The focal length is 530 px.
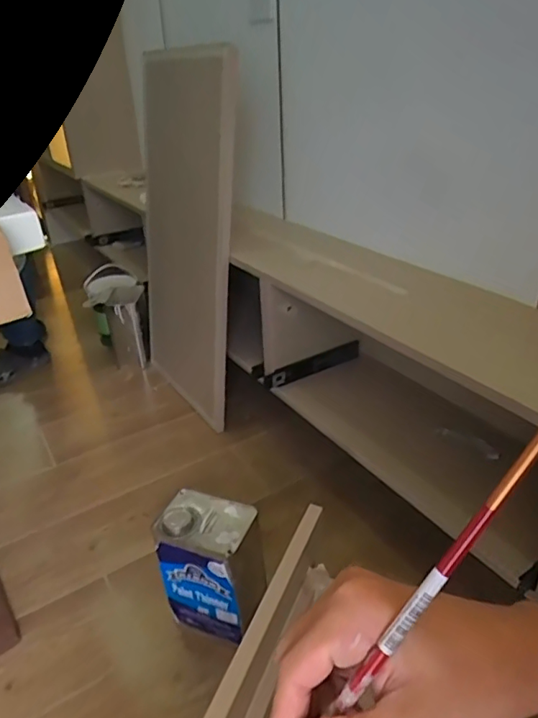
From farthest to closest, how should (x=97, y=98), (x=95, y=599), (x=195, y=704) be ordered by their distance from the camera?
(x=97, y=98)
(x=95, y=599)
(x=195, y=704)

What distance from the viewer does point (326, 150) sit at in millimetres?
1206

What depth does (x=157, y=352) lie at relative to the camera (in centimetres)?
166.2

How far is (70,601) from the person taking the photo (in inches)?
40.06

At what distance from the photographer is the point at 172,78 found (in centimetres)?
126.0

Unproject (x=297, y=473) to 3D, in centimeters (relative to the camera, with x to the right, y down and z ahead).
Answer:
(7.0, 28.2, 129.9)

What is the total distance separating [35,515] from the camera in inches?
46.37

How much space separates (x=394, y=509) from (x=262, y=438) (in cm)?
37.1

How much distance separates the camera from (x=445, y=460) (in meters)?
1.07

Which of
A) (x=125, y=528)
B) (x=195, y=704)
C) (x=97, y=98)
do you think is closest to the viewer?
(x=195, y=704)

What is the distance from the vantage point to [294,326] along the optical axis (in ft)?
3.89

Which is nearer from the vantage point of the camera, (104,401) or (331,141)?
(331,141)

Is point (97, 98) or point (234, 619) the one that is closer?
point (234, 619)

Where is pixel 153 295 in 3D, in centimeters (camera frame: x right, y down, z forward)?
(-35.6, -19.6, 162.5)

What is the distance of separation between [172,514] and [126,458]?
0.52 metres

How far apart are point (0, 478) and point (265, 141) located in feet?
3.58

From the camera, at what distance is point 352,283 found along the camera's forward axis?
111.3 centimetres

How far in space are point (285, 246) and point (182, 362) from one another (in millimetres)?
464

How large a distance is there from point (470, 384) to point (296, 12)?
0.89 m

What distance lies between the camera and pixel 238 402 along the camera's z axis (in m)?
1.39

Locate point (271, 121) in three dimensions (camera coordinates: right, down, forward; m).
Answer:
(0.006, -0.591, 1.315)

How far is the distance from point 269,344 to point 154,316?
1.826 ft

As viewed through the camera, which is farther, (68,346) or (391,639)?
(68,346)
